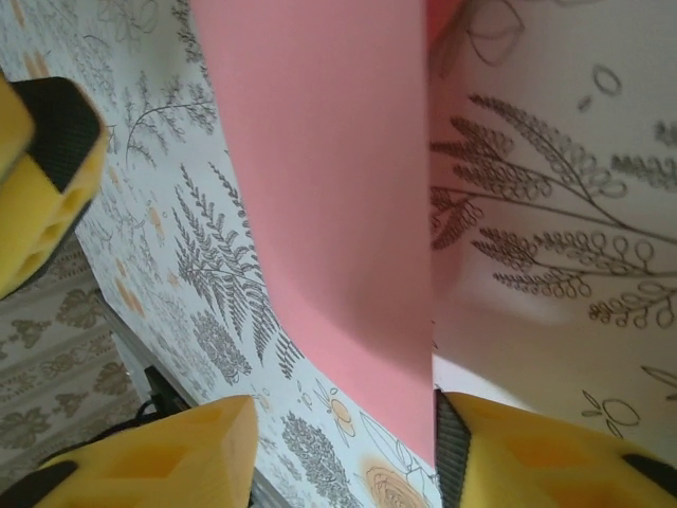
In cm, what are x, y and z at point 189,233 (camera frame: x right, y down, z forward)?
(-7.6, -1.0, 20.7)

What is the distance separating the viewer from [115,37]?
0.18 metres

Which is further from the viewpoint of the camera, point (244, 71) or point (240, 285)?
point (240, 285)

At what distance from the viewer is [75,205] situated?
120 mm

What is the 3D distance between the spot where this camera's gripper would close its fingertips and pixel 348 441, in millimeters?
87

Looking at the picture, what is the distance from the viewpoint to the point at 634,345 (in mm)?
70

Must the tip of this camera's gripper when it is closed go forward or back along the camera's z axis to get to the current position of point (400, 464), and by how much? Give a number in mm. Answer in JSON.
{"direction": "forward", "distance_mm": 52}

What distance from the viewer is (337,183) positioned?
0.10 m

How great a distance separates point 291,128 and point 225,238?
8.4 cm

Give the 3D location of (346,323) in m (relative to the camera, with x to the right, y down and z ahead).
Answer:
(0.001, 0.020, 0.121)

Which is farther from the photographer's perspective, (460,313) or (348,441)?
(348,441)

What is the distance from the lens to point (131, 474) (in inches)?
2.45

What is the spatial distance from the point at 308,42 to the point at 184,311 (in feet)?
0.74

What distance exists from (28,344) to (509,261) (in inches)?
27.49

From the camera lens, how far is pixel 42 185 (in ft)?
0.34

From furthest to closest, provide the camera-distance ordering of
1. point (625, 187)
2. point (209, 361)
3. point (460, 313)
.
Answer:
point (209, 361) → point (460, 313) → point (625, 187)

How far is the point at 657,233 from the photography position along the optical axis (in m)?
0.06

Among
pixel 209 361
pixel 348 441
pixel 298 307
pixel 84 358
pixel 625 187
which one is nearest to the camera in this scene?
pixel 625 187

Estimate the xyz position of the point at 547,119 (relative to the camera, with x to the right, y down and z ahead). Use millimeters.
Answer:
(33, -22, 66)

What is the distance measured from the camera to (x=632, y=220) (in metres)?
0.06

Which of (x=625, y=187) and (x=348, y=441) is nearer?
(x=625, y=187)

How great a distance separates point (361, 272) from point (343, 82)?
0.149 feet

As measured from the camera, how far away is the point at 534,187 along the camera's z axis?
7.2cm

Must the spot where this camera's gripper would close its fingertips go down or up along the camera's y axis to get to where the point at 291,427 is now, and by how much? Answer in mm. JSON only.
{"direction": "down", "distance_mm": 54}

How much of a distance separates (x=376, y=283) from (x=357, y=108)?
0.137ft

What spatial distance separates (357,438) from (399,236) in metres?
0.10

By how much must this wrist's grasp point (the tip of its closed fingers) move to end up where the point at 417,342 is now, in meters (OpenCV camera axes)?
(0.018, -0.014, 0.009)
